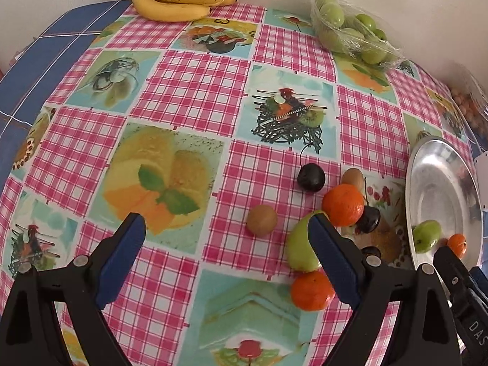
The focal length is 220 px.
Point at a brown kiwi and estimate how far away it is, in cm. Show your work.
Pixel: (261, 220)
Endpoints: (247, 216), (277, 225)
Size in the image = √((277 − 247)² + (225 − 216)²) = 31 px
Physical size ≈ 2.6 cm
Depth = focal length × physical size / size in the image = 220 × 2.6 / 31 = 18.5 cm
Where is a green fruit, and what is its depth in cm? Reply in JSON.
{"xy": [299, 249], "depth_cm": 15.2}
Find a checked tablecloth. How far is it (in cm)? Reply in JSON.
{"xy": [190, 88], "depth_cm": 25.8}
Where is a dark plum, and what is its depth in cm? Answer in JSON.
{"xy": [312, 176], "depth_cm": 18.9}
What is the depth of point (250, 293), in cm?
16.1
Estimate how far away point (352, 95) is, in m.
0.264
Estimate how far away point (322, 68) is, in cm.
28.1
